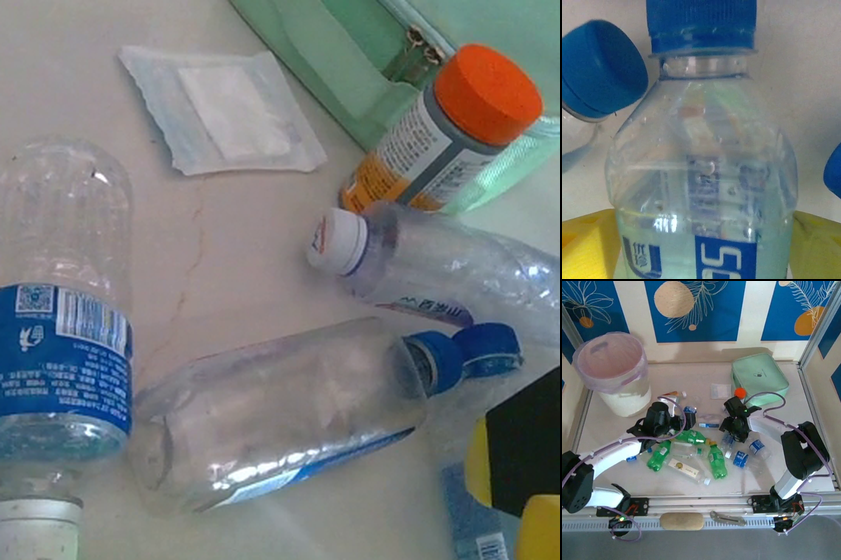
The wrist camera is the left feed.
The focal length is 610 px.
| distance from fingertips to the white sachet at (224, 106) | 31.8cm. |
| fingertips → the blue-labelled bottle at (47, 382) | 10.6cm. |
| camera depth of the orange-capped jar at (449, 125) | 29.6cm. |
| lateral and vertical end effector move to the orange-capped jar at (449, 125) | Right: 11.8cm, then up: 2.2cm. |
